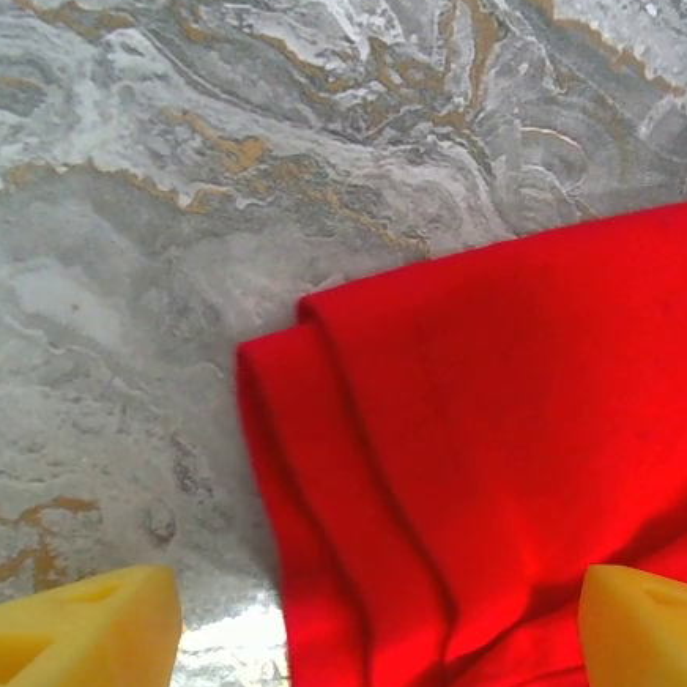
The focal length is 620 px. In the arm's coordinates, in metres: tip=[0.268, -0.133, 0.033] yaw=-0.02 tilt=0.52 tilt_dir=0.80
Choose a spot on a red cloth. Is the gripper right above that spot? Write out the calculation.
Red cloth: pixel (493, 421)
Going straight down, the gripper lands at: (345, 561)
Offset right in the picture ≈ 0.028 m
Offset up in the picture ≈ 0.024 m
Picture right, in the arm's axes = (cos(yaw), sin(yaw)) = (cos(-0.02), sin(-0.02)) = (1.000, -0.020)
Picture up, in the arm's axes = (-sin(yaw), cos(yaw)) = (0.020, 1.000)
Move = offset right × picture right + offset up × picture up = 0.028 × (1.000, -0.020) + 0.024 × (0.020, 1.000) = (0.028, 0.023) m
Target = tip + move = (0.268, -0.133) + (0.028, 0.023) = (0.296, -0.110) m
Distance to move = √(0.028² + 0.023²) = 0.036 m
Lined up (within 0.02 m)? 0.036 ≥ 0.02, so no
